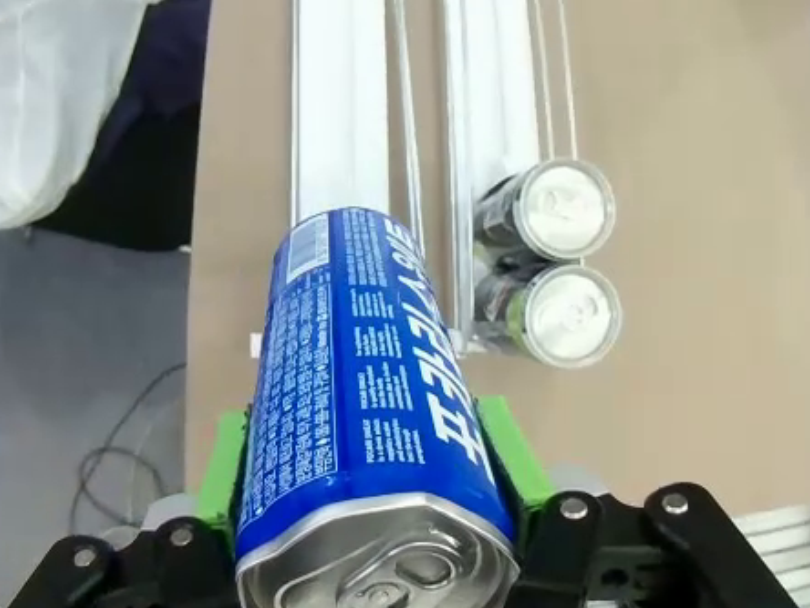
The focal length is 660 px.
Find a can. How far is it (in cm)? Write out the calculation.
Pixel: (553, 209)
Endpoints: (544, 163), (544, 256)
Size in the image = 256 - 163 = 93 px
Actual size ~ 5.0 cm
Distance = focal length * actual size / size in the image = 660 * 5.0 / 93 = 35.5 cm
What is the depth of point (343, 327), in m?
0.144
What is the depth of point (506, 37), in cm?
49.2
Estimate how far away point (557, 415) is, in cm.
47.6
